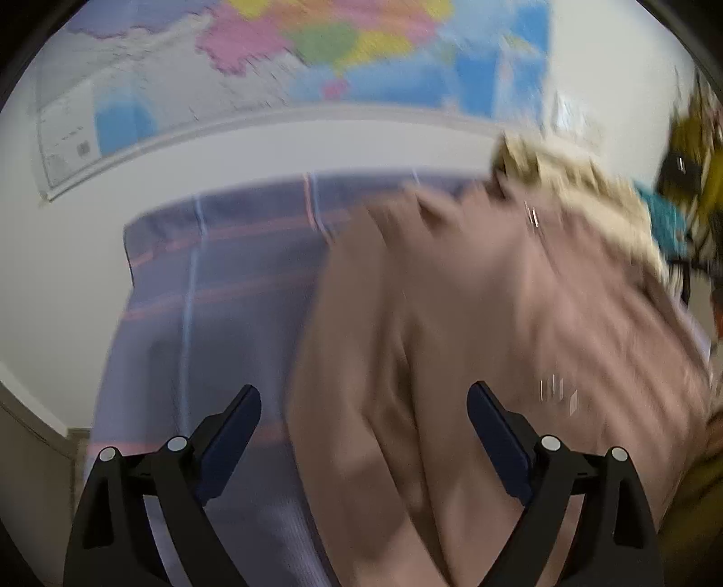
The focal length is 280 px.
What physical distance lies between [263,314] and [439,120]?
37.4 centimetres

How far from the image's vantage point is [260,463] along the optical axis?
13.7 cm

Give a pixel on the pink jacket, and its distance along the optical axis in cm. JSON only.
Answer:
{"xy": [475, 339], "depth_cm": 20.1}

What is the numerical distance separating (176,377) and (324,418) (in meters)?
0.120

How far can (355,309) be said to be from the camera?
197 millimetres

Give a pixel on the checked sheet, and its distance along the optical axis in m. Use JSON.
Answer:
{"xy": [217, 316], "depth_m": 0.218}

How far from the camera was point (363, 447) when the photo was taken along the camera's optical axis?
0.146 meters

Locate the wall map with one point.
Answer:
[316, 59]

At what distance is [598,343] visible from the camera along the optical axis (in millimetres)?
199

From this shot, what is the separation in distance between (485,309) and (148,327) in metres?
0.307

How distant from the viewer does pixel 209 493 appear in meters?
0.061

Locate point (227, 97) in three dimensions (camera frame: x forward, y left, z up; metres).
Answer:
(0.243, 0.171, 0.267)

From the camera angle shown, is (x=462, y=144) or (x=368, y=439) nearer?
(x=368, y=439)

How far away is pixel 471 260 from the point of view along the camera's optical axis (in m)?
0.253

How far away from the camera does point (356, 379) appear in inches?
6.80

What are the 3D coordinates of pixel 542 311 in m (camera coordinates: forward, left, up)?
(0.224, -0.168, -0.002)

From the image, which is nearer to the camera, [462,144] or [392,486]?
[392,486]

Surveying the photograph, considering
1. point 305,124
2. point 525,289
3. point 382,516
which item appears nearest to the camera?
point 382,516

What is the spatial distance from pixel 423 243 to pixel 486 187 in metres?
0.244

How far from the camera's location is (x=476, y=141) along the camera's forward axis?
38.0cm
